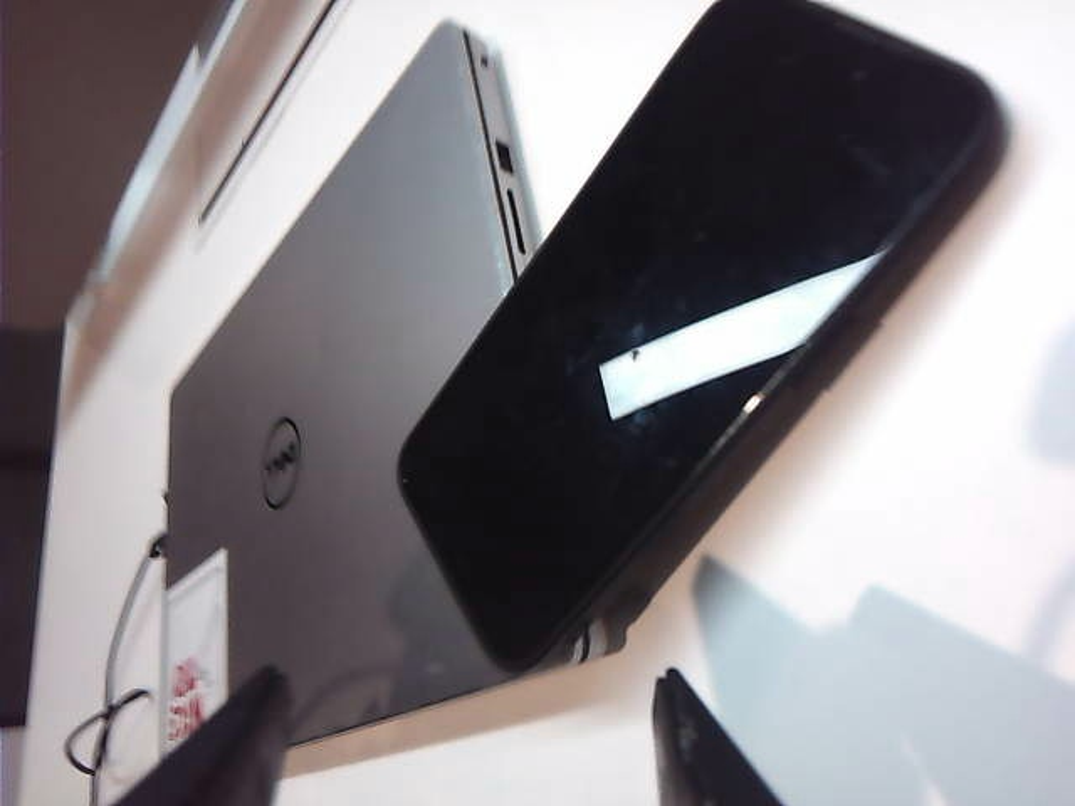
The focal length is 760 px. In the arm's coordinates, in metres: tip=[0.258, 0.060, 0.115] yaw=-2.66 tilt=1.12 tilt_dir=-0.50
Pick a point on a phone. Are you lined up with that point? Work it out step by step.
Phone: pixel (800, 155)
Going straight down, the gripper lands at: (846, 681)
Error right in the image ≈ 0.011 m (as if seen from straight overhead; perspective puts the point's pixel left of the landing spot)
Error up in the image ≈ 0.105 m
Image right, in the arm's axes = (cos(yaw), sin(yaw)) = (cos(-2.66), sin(-2.66)) = (-0.886, -0.463)
Image up, in the arm's axes = (-sin(yaw), cos(yaw)) = (0.463, -0.886)
Move = error right · image right + error up · image up = 0.011 · (-0.886, -0.463) + 0.105 · (0.463, -0.886) = (0.039, -0.098) m
New position = tip + move = (0.258, 0.060) + (0.039, -0.098) = (0.297, -0.038) m
Length of the move = √(0.039² + (-0.098)²) = 0.105 m
Lined up (within 0.02 m)? 0.105 ≥ 0.02, so no
